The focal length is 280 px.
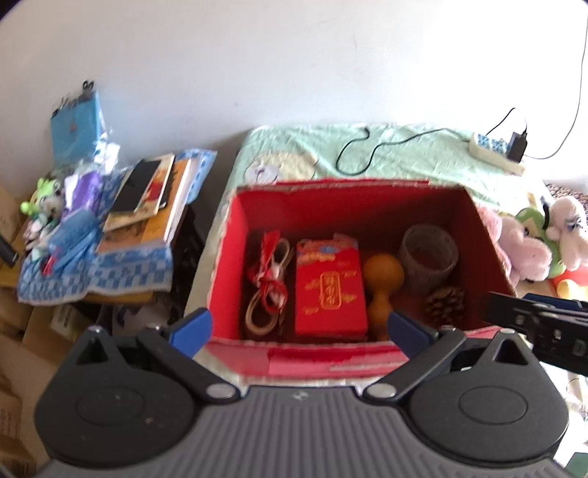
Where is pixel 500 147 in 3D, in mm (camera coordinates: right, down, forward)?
(503, -246, 532)

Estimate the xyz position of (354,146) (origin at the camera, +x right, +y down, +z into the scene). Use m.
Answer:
(0.117, -0.222, 0.591)

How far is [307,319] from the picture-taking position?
296 mm

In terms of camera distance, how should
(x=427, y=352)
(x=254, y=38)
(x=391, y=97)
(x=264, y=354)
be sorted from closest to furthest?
(x=427, y=352) < (x=264, y=354) < (x=254, y=38) < (x=391, y=97)

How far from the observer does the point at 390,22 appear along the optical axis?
1.438ft

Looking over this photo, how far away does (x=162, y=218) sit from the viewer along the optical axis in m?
0.48

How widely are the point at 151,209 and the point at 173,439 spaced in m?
0.52

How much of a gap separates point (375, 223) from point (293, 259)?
0.12 m

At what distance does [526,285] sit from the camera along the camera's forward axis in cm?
34.0

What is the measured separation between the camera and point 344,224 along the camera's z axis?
0.37 meters

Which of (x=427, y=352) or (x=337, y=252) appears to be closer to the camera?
(x=427, y=352)

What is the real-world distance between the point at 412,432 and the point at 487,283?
279 mm

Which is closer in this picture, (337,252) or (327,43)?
(337,252)

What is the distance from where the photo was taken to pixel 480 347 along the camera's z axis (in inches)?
2.99

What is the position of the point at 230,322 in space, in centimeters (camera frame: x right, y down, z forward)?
(-7.7, 8.2, 27.3)

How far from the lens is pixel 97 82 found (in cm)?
50.5

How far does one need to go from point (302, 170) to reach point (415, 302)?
34.4 cm

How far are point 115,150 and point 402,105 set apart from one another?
810mm

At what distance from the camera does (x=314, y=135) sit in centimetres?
63.0

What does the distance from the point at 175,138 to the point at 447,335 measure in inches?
32.00

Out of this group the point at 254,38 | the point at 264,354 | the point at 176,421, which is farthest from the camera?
the point at 254,38

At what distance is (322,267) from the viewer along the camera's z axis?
340 millimetres
